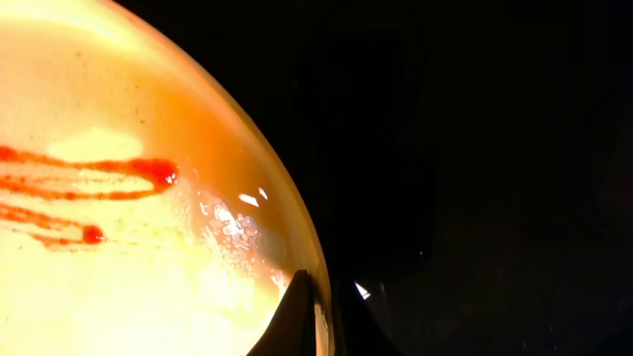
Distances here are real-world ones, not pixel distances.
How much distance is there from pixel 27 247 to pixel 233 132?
0.081 m

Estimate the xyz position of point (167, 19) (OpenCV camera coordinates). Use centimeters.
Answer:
(-3.9, -4.2, 8.5)

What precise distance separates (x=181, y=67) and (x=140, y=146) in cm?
2.6

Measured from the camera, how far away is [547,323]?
104 millimetres

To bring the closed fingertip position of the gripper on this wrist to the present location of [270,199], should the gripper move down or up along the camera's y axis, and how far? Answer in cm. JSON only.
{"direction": "up", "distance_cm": 2.8}

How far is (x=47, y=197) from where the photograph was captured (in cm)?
10.0

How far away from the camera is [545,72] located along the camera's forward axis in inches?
3.23

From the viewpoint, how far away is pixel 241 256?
0.331 feet

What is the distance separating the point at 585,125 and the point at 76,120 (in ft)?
0.466

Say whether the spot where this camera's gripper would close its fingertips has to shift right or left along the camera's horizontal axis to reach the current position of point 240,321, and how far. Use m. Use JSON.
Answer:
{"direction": "left", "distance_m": 0.024}

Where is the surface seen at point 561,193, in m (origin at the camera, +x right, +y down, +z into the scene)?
(0.071, 0.005, 0.091)

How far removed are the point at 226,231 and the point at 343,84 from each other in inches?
2.21

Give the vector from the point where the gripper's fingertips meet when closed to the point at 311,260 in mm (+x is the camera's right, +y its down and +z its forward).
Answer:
(-1, -9, 6)

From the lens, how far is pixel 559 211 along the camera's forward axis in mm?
92

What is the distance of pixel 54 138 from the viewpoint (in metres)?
0.094

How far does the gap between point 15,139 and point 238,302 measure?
0.275 ft

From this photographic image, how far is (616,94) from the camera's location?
0.082 metres

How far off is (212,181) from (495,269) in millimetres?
91

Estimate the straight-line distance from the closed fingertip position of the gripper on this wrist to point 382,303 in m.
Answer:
0.026

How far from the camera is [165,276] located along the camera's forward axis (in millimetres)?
104

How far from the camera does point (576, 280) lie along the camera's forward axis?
0.323 ft

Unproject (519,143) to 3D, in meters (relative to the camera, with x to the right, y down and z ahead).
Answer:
(0.057, -0.009, 0.088)
